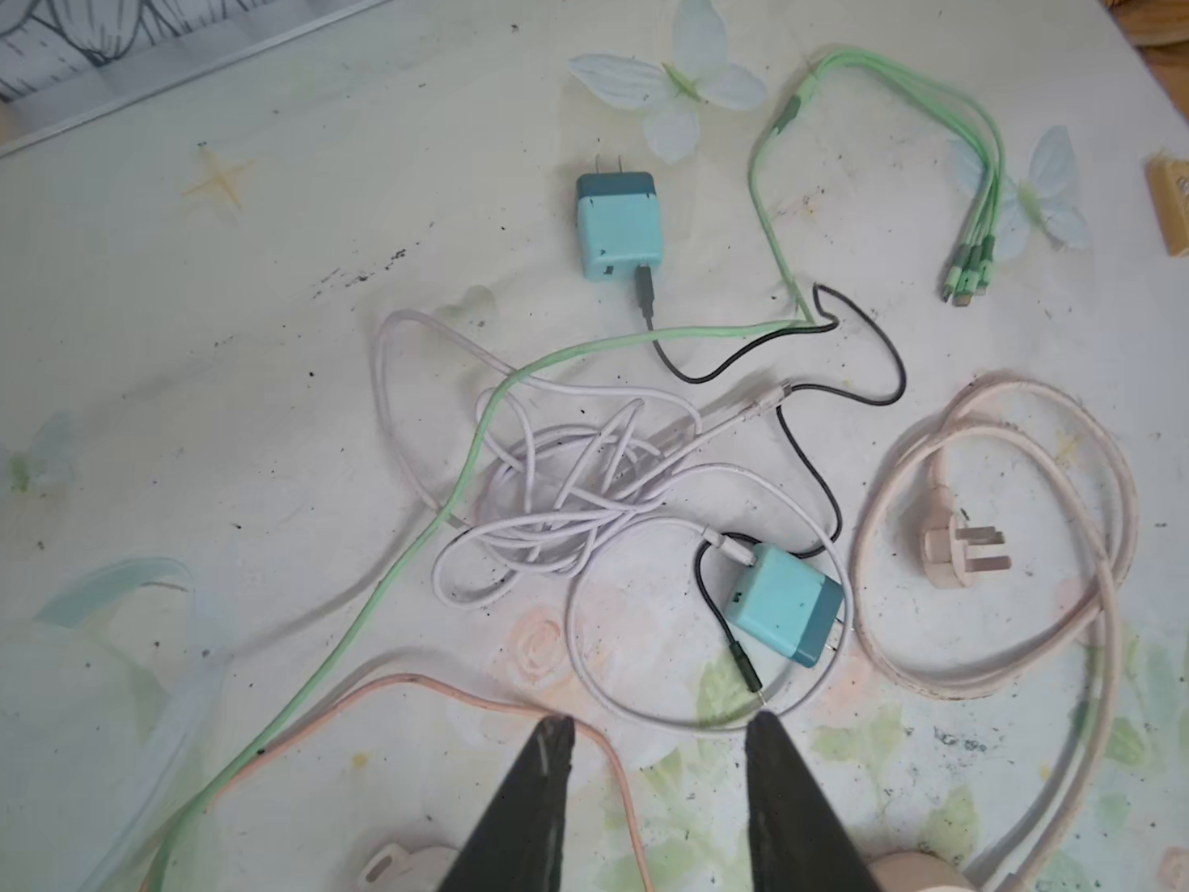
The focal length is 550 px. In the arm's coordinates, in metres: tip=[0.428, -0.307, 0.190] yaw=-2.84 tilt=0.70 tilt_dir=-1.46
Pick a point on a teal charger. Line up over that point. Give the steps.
Teal charger: at (616, 197)
Spot straight below the gripper: (597, 633)
Gap right in the picture ≈ 0.005 m
Gap up in the picture ≈ 0.202 m
Picture right, in the arm's axes = (cos(yaw), sin(yaw)) = (cos(-2.84), sin(-2.84)) = (-0.955, -0.297)
Picture up, in the arm's axes = (-sin(yaw), cos(yaw)) = (0.297, -0.955)
Move = gap right * picture right + gap up * picture up = 0.005 * (-0.955, -0.297) + 0.202 * (0.297, -0.955) = (0.055, -0.194) m
New position = tip + move = (0.428, -0.307) + (0.055, -0.194) = (0.483, -0.501) m
Distance to move = sqrt(0.055^2 + (-0.194)^2) = 0.202 m
Lined up already (within 0.02 m)? 0.202 >= 0.02, so no
